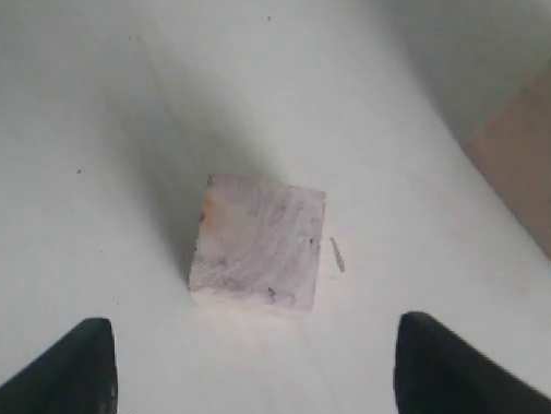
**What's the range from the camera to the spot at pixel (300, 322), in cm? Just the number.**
19.9

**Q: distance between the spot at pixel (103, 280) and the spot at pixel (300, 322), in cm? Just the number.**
7.6

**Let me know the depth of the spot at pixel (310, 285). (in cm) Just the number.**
16.2

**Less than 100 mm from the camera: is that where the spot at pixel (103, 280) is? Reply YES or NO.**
NO

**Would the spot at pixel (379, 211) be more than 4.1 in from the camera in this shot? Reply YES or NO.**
YES

